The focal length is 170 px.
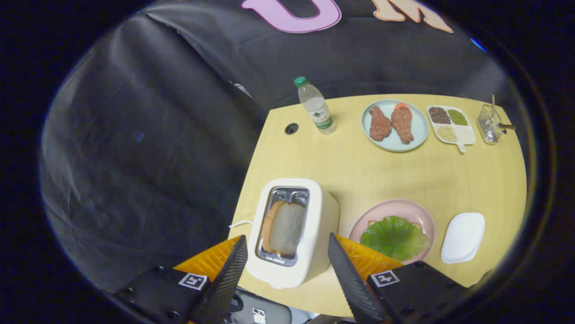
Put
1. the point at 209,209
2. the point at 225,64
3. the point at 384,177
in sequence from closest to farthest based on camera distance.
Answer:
the point at 384,177 → the point at 225,64 → the point at 209,209

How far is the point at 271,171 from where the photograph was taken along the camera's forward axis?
0.57m

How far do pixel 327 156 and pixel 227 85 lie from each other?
610 millimetres

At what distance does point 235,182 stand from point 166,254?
0.56 meters

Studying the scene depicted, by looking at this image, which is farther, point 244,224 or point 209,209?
point 209,209

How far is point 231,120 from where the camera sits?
754 mm

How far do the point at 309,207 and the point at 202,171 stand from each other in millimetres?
587

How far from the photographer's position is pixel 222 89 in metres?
0.68

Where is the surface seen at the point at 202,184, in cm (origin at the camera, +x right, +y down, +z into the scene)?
(-38.0, 10.9, 68.5)

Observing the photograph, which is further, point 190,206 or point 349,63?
point 190,206

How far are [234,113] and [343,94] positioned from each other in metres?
0.52

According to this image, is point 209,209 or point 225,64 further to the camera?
point 209,209

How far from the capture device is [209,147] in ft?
2.28

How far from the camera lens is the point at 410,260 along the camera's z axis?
0.23 metres

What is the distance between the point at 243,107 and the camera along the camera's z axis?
796mm

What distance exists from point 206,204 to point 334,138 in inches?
25.17

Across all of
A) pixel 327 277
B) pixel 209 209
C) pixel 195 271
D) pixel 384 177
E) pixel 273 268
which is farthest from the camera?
pixel 209 209

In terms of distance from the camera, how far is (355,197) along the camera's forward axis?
400 mm

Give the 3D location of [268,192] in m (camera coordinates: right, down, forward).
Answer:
(-0.036, 0.066, 0.313)

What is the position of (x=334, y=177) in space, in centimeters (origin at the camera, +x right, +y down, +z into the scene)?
(13.0, 4.8, 45.8)

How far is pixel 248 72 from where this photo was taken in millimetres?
655

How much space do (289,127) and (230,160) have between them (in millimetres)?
346

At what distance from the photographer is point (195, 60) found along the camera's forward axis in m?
0.54
